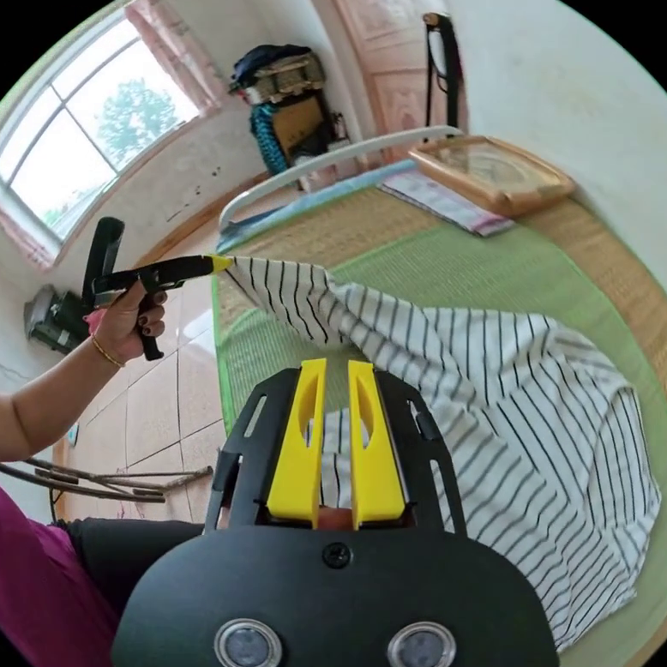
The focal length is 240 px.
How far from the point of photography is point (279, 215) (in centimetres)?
73.4

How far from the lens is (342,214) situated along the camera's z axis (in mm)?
653

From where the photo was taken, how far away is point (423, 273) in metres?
0.473

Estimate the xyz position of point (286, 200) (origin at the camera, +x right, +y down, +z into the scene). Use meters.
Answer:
(-0.415, -1.198, 1.988)

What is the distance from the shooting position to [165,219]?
7.249 feet

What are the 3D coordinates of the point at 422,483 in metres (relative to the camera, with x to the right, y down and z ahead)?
(0.026, 0.043, 0.059)

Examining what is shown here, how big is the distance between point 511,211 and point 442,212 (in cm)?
17.0

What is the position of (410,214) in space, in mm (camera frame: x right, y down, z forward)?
(195, -315, 578)

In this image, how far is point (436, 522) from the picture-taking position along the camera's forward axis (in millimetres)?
47

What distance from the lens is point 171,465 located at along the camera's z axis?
3.275 feet

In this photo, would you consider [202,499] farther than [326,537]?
Yes

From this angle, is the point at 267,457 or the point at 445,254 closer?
the point at 267,457

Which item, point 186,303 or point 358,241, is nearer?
point 358,241

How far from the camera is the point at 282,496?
55mm

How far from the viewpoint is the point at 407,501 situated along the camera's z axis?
0.054 metres

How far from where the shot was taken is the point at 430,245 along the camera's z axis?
0.505 m

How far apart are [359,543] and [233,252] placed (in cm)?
78.3

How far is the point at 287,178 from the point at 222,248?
1.005 ft

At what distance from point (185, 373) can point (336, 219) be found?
1.262m

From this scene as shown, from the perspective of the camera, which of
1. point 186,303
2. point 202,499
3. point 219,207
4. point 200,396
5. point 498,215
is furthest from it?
point 219,207

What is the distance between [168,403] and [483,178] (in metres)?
1.777

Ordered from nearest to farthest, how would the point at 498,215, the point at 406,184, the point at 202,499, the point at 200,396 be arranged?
the point at 498,215, the point at 406,184, the point at 202,499, the point at 200,396

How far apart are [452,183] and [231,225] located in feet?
2.210
